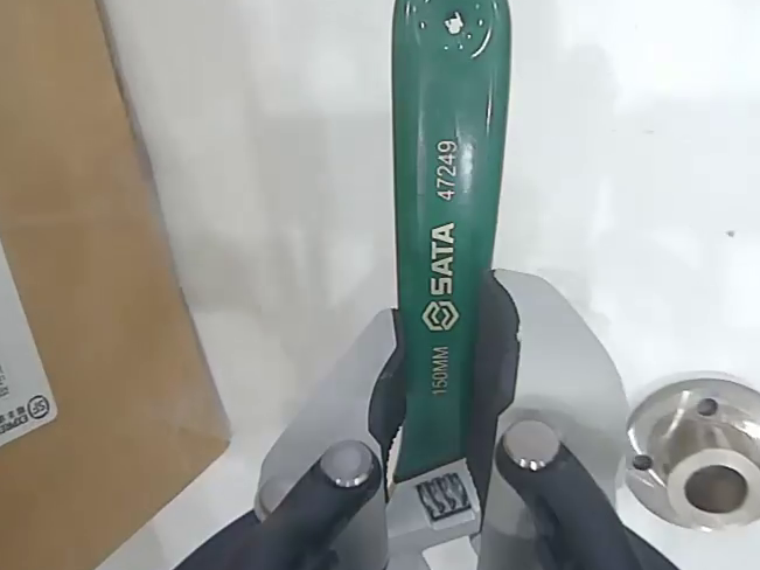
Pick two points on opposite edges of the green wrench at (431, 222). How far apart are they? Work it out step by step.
True size: about 2.0 cm
Endpoints: (395, 222), (495, 224)
Size in the image = sqrt((495 - 395)^2 + (224 - 222)^2) = 100 px
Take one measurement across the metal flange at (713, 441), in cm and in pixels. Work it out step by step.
True size: about 4.9 cm
Endpoints: (700, 529), (723, 378)
Size in the image = sqrt((723 - 700)^2 + (529 - 378)^2) = 153 px
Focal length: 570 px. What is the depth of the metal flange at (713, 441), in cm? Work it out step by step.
Depth = focal length * true size / size in the image = 570 * 4.9 / 153 = 18.3 cm
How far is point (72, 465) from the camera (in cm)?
17.7
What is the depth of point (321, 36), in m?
0.180
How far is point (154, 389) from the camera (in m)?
0.213
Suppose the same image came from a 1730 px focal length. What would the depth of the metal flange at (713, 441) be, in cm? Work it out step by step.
Depth = focal length * true size / size in the image = 1730 * 4.9 / 153 = 55.4 cm
